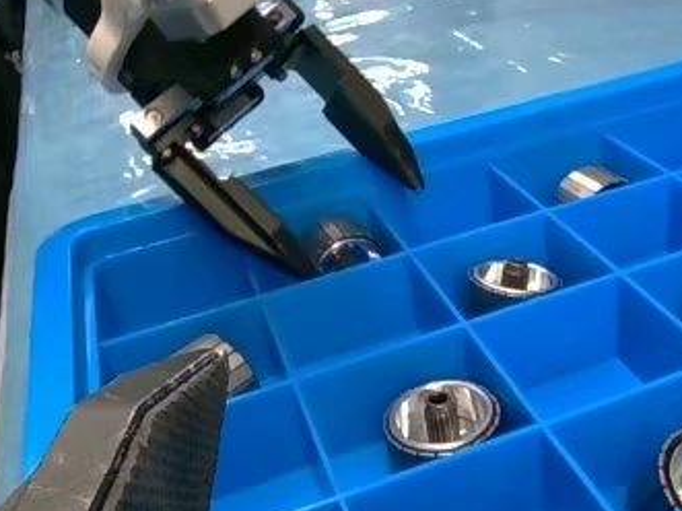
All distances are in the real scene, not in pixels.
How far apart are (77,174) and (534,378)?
355 mm

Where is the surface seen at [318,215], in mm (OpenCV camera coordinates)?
(-9, -16, 332)

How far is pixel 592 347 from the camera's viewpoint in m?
0.27

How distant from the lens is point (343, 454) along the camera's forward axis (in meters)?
0.25

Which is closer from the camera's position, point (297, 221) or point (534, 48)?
point (297, 221)

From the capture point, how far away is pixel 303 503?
0.25 meters

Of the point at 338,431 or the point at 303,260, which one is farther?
the point at 303,260

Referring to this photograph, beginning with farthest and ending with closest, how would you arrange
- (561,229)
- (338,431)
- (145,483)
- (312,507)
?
(561,229) > (338,431) > (312,507) > (145,483)

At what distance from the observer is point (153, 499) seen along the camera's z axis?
0.07 m

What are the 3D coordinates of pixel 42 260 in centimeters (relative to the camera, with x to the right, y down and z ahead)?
(-10.9, 0.2, 30.5)

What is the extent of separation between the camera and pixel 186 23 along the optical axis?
255 millimetres

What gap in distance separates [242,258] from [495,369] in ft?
0.41

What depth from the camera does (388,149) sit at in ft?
1.05

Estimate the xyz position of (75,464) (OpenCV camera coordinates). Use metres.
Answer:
(-0.022, 0.018, 0.070)

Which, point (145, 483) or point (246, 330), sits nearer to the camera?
point (145, 483)

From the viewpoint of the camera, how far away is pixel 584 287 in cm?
25.9

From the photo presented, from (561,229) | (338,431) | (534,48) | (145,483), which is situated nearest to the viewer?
(145,483)

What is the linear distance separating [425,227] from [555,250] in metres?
0.06

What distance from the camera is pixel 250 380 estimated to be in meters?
0.26

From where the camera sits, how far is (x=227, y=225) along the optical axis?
12.06 inches

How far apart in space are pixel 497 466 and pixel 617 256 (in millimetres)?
137

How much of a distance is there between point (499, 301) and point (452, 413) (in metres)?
0.06

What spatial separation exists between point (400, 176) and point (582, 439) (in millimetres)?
145
